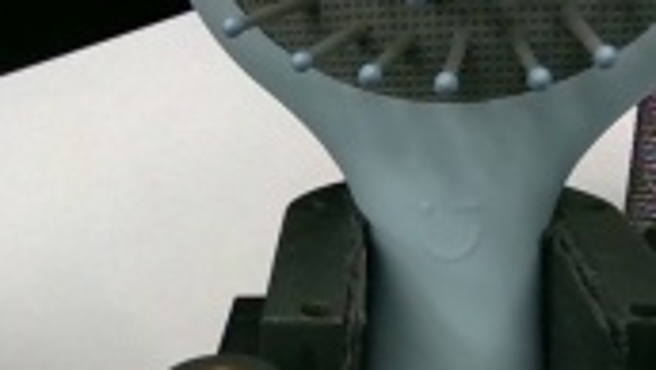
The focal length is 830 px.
Q1. Tell me the distance from the viewpoint to the point at 74,249. I need it in centimeters. Leave out the unit.
A1. 36

Q2. How far from the camera would you say the point at 581,70 is, in centimeters? Leave out the unit.
A2. 9

Q3. In this picture, how far from the camera is the point at 62,242, in centimeters? Leave out the unit.
A3. 36

Q4. Is the point at 43,101 or is the point at 242,150 the farther one from the camera?
A4. point at 43,101

Q5. If I'm looking through this camera, how far away is the point at 421,82, in centimeters? Leave out the unit.
A5. 9

Q6. i need the depth for the point at 249,158
I need it in centimeters. Leave out the unit.
A6. 40

Q7. What's the spatial distance between the point at 43,101 and the point at 62,242, in centimeters? Leave out the unit.
A7. 15

Q8. How far is it from the point at 242,150 over to the point at 249,158, in centimeters? Leave out the unit.
A8. 1

